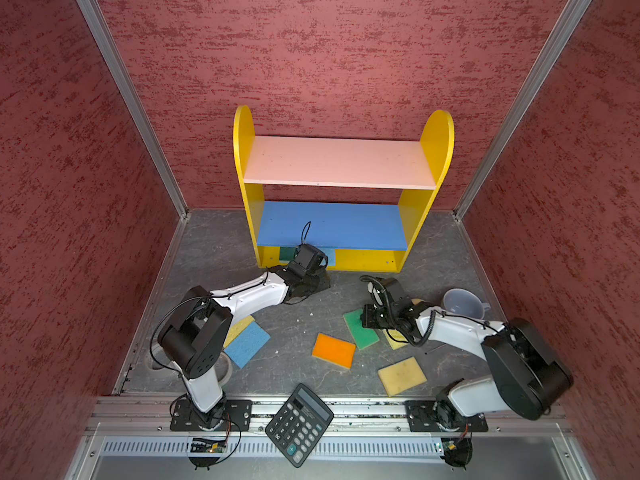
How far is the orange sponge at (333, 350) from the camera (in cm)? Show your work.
True size ≈ 12.2 cm
Edge pixels: (313, 343), (353, 356)
Size in the image = √((353 - 313)² + (356 - 343)²) = 42 px
Focal length ≈ 290 px
Depth = focal length · true size / size in the image = 290 · 12.2 / 42 = 84.2 cm
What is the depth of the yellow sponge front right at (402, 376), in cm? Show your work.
True size ≈ 11.7 cm
Edge pixels: (383, 384), (420, 368)
Size in the image = √((420 - 383)² + (384 - 368)²) = 40 px
Depth = focal length · true size / size in the image = 290 · 11.7 / 40 = 84.8 cm
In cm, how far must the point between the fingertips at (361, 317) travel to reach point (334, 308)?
9.2
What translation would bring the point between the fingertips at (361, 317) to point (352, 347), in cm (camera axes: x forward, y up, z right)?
-5.6, -7.4, -3.9
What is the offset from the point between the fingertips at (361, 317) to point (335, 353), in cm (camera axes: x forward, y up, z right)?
-6.6, -8.8, -8.9
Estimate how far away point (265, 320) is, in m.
0.92
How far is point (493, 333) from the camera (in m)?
0.49
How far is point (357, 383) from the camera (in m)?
0.81
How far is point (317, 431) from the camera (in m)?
0.71
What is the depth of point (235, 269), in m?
1.05
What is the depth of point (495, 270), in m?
1.05
